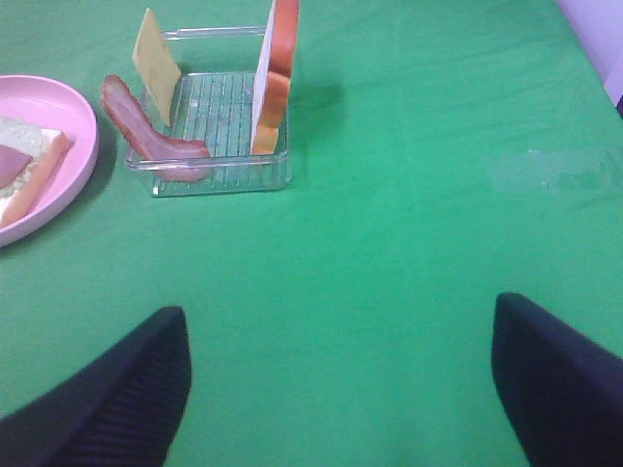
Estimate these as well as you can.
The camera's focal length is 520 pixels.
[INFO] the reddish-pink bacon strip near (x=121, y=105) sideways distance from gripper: Left by 164 millimeters.
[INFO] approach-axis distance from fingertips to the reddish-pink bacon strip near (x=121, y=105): 323 millimeters.
